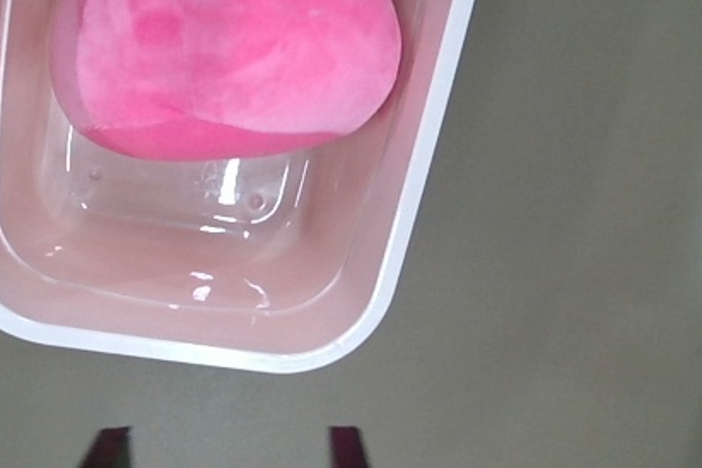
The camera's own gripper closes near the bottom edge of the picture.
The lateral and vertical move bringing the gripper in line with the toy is 0.9 cm to the left and 13.2 cm up.
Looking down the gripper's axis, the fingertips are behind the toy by 15.6 cm.
